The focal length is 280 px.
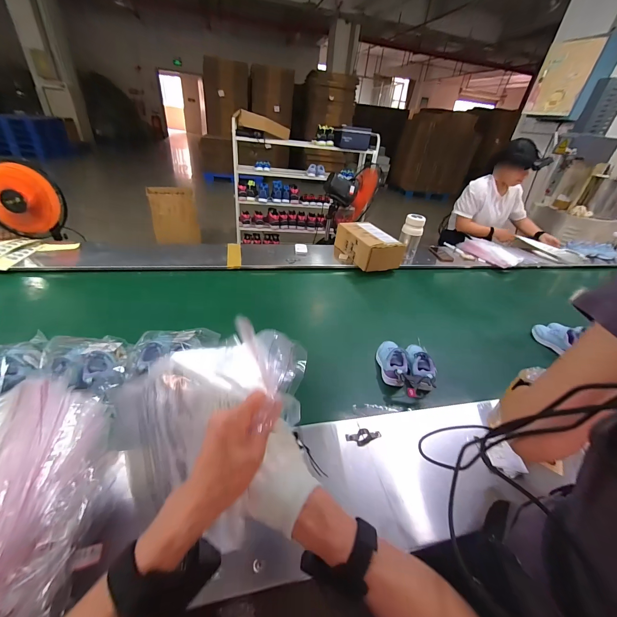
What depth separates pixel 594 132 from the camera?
4.758 ft

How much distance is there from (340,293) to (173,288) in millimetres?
689

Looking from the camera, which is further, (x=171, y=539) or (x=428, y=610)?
(x=428, y=610)

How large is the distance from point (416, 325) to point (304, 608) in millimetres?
898

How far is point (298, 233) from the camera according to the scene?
8.107 ft

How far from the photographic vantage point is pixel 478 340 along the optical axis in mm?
947

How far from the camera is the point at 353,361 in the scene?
1.239 metres

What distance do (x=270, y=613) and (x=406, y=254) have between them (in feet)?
4.381

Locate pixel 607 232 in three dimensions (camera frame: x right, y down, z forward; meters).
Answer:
(1.703, -0.435, 1.592)

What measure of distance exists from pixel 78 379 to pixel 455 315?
114.2 cm

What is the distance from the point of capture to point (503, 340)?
90.6 cm

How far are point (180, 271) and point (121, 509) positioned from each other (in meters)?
0.865

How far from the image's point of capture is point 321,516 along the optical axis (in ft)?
0.975

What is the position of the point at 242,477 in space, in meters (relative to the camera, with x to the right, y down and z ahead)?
(-0.063, 0.160, 0.264)

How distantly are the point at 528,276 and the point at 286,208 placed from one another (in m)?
1.739

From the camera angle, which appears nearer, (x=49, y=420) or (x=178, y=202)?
(x=49, y=420)

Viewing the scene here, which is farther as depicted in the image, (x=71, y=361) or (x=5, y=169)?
(x=5, y=169)

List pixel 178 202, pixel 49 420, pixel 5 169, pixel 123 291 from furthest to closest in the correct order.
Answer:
1. pixel 178 202
2. pixel 5 169
3. pixel 123 291
4. pixel 49 420

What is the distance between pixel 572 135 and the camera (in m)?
1.533

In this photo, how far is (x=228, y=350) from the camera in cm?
42.5

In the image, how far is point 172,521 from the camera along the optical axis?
25.1 centimetres

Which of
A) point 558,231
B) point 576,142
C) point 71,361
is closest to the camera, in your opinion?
point 71,361

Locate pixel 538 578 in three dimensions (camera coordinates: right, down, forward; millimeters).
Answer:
(269, 316, 327)
